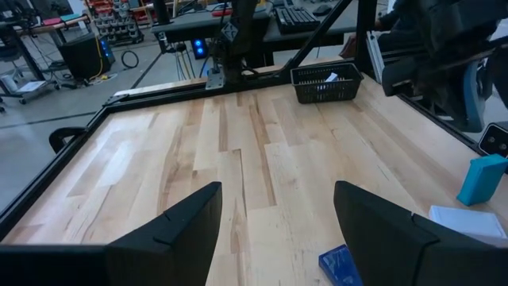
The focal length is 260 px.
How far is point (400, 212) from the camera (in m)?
0.075
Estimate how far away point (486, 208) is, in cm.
30.9
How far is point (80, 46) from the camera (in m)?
3.563
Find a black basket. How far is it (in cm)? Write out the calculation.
Pixel: (316, 90)
Endpoints: (293, 86), (360, 80)
Span in pixels = √((360 − 293)² + (86 − 80)²) = 67 px
Physical span ≈ 14.5 cm
Depth = focal length × physical span / span in pixels = 260 × 14.5 / 67 = 56.3 cm
